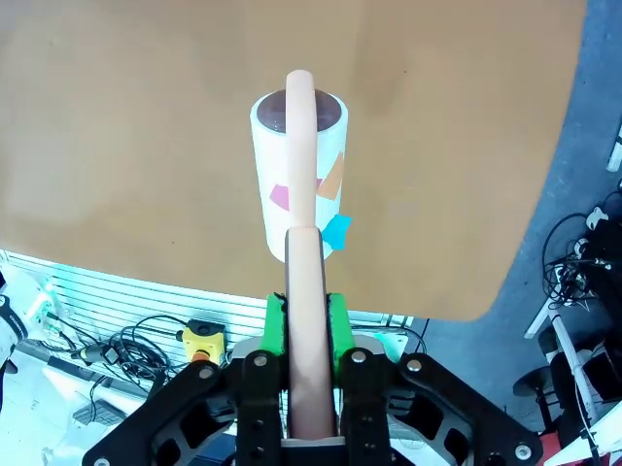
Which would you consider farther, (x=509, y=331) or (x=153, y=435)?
(x=509, y=331)

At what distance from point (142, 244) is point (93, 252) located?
112mm

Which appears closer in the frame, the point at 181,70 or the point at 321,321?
the point at 321,321

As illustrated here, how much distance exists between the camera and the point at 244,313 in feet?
1.999

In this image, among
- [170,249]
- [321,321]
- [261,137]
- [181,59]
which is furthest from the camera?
[170,249]

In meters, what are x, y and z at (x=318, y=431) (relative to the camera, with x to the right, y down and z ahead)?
(0.002, 0.060, 0.099)

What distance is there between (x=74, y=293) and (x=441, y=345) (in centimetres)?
172.0

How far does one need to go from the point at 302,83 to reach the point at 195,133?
262 millimetres

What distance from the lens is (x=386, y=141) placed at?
0.354 meters

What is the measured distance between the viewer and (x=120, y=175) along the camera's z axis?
16.16 inches

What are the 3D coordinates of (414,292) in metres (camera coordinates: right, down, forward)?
(0.141, 0.072, 0.463)

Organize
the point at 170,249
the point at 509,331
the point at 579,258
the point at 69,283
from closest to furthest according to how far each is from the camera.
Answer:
the point at 170,249, the point at 69,283, the point at 579,258, the point at 509,331

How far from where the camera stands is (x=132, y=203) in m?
0.432

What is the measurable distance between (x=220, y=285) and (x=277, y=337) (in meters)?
0.394

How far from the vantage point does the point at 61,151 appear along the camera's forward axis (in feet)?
1.305

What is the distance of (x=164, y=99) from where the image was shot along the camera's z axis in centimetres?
35.0

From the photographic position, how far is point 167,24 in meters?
0.301

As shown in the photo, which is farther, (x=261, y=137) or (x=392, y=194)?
(x=392, y=194)

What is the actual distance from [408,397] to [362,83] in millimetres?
305

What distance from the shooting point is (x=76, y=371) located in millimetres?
907

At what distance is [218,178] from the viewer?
1.311ft

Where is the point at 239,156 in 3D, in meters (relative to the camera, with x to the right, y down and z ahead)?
(-0.081, -0.094, 0.382)

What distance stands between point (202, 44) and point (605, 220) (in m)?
1.711
